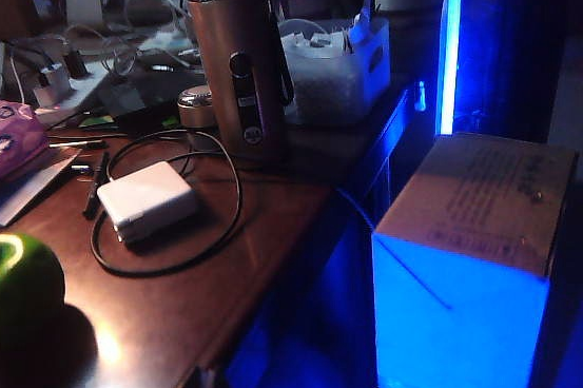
### To drag the apple toward the middle of the image, which side of it do you hold, left or right?
A) right
B) left
A)

### Which way should the camera pan to push the apple out of the frame as quickly as possible: left or right?
A) left
B) right
B)

